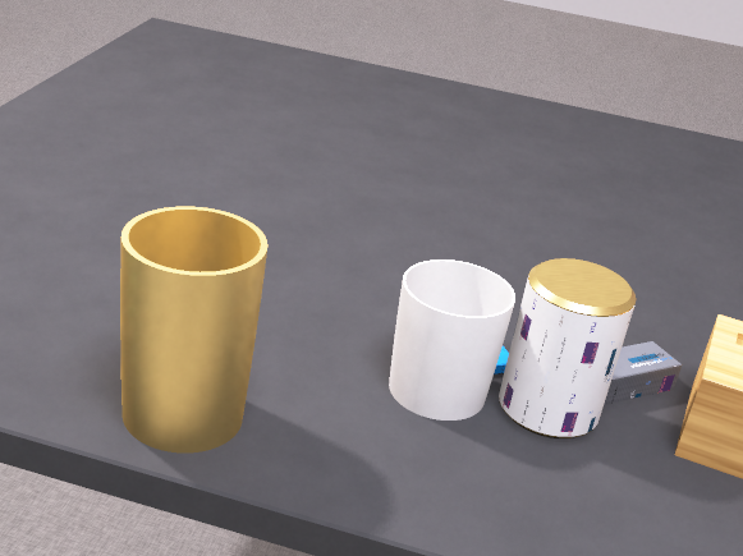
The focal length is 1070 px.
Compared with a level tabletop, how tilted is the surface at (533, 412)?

90 degrees.

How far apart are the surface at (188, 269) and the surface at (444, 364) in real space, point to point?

186 mm.

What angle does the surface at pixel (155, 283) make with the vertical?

1 degree.

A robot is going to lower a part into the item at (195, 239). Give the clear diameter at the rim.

81 mm.

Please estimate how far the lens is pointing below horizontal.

29 degrees.

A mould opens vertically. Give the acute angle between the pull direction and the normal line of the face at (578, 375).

90 degrees.

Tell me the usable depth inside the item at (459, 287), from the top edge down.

82 mm.

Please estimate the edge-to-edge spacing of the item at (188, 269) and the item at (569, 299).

185 mm.

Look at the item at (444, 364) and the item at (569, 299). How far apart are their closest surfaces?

5 mm.

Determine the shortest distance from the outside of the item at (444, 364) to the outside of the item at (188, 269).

106 mm.

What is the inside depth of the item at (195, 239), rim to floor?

134 mm.

